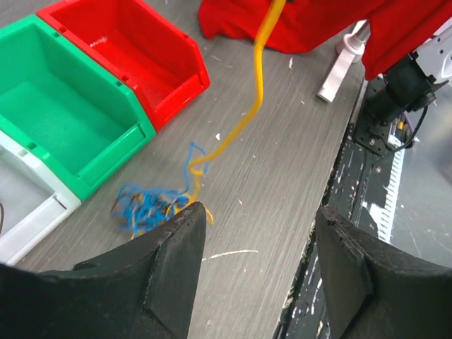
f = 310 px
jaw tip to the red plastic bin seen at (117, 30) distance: 437 mm.
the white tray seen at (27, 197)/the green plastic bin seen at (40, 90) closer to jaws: The white tray.
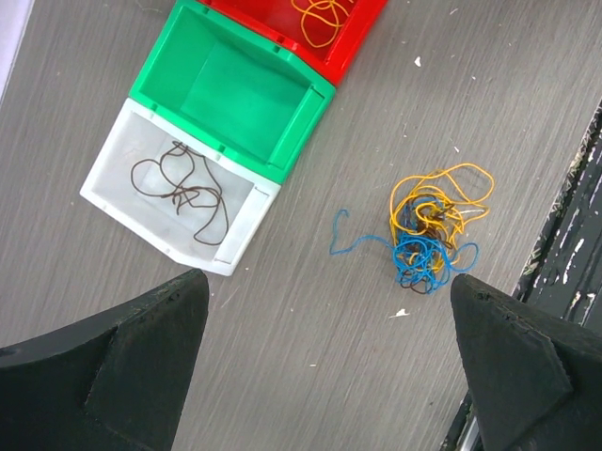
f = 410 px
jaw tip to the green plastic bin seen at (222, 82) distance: 412 mm.
